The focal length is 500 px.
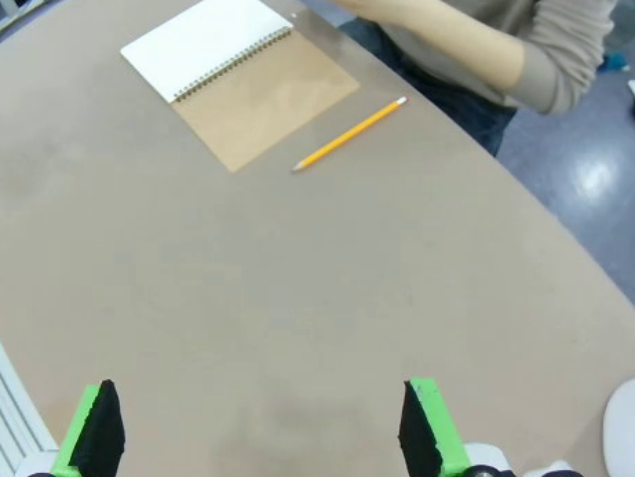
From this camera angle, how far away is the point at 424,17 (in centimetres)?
54.8

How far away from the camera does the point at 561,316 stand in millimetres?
512

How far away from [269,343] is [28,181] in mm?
380

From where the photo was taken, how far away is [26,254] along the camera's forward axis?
531mm

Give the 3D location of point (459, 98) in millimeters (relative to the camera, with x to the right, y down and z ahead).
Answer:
(247, -240, 820)

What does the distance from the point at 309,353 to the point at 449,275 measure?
0.173 meters

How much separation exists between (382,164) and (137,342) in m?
0.341

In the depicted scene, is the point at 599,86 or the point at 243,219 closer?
the point at 243,219

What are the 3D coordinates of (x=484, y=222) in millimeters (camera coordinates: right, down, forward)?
(192, -19, 556)

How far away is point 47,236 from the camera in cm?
54.0

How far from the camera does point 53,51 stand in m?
0.664

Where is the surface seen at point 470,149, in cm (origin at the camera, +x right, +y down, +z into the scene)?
(19.0, -11.0, 59.5)

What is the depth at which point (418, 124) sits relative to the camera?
23.91 inches

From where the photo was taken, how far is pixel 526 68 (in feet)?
1.866

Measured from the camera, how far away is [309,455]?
45.3 cm

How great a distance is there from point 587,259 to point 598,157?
1.380 meters

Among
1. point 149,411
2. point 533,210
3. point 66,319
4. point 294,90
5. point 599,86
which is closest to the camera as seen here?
point 149,411

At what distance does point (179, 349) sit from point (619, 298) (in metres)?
0.505

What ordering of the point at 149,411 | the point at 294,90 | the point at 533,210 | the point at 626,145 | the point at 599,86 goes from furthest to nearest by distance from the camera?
the point at 599,86
the point at 626,145
the point at 294,90
the point at 533,210
the point at 149,411

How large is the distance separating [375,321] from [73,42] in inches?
23.81

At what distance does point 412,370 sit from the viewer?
48.8 centimetres

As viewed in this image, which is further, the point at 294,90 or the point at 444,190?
the point at 294,90

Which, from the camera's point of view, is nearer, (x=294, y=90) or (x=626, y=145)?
(x=294, y=90)
